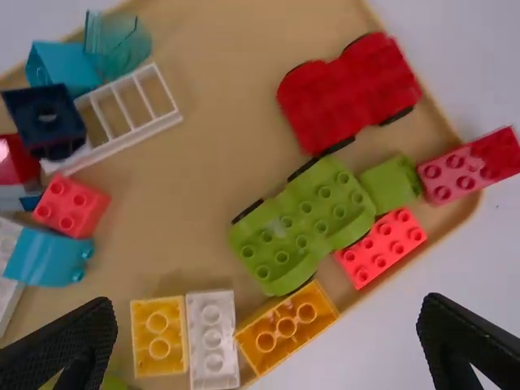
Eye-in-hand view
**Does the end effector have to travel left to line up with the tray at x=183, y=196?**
Yep

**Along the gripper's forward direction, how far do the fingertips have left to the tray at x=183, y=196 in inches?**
5.3 inches

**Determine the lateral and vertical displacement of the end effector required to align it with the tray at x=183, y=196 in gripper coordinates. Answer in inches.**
2.4 inches left, 1.0 inches down

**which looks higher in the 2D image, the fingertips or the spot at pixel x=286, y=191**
The spot at pixel x=286, y=191

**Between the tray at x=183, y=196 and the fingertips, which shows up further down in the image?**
The fingertips

